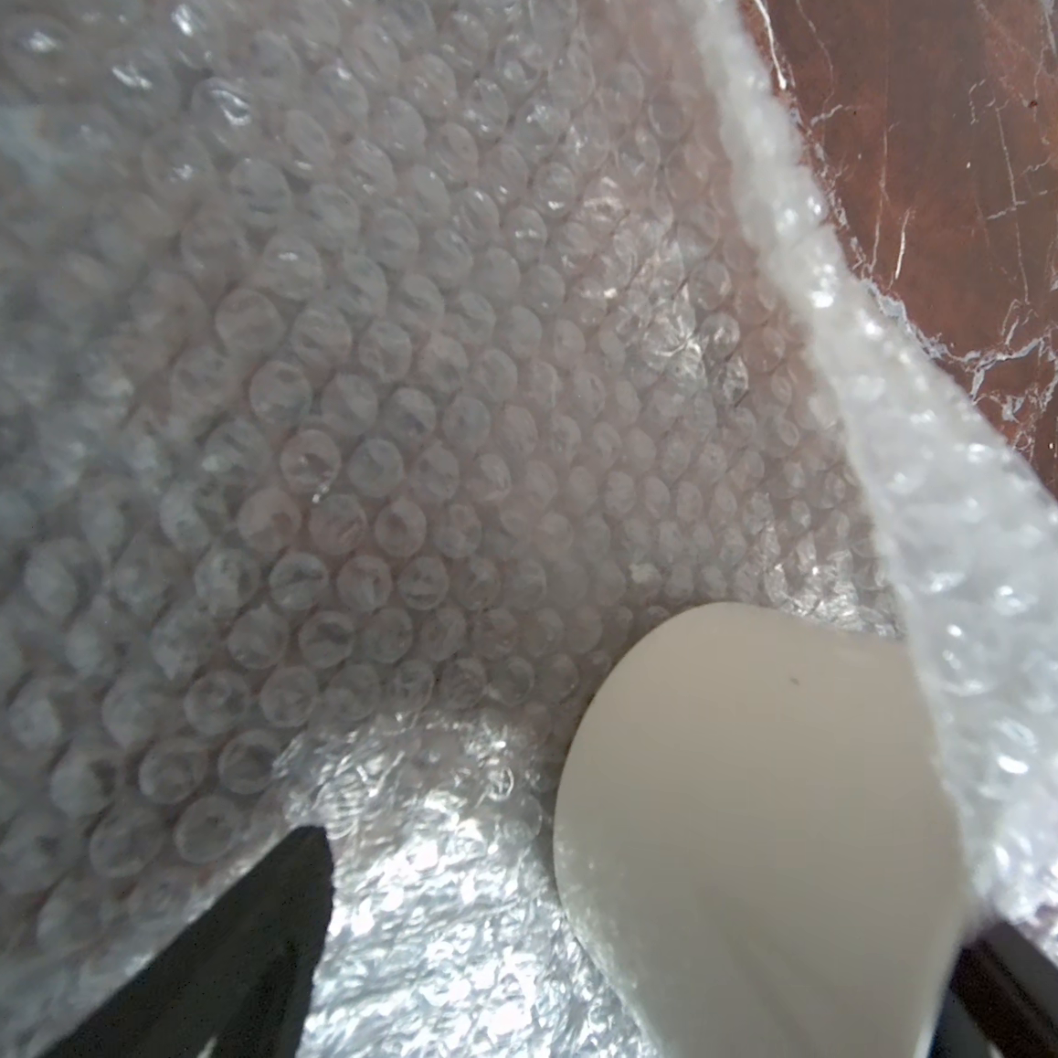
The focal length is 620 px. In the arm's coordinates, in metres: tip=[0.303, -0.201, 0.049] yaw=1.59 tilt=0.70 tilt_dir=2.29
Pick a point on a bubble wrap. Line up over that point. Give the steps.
Bubble wrap: pixel (312, 340)
Going straight down, the gripper lands at: (498, 760)
Offset right in the image ≈ -0.034 m
Offset up in the image ≈ 0.077 m
Image right, in the arm's axes = (cos(yaw), sin(yaw)) = (cos(1.59), sin(1.59)) = (-0.019, 1.000)
Image up, in the arm's axes = (-sin(yaw), cos(yaw)) = (-1.000, -0.019)
Move = offset right * image right + offset up * image up = -0.034 * (-0.019, 1.000) + 0.077 * (-1.000, -0.019) = (-0.076, -0.035) m
Goal = tip + move = (0.303, -0.201) + (-0.076, -0.035) = (0.227, -0.236) m
Length of the move = sqrt((-0.076)^2 + (-0.035)^2) = 0.084 m
Lined up before moving (within 0.02 m)? 0.084 >= 0.02, so no
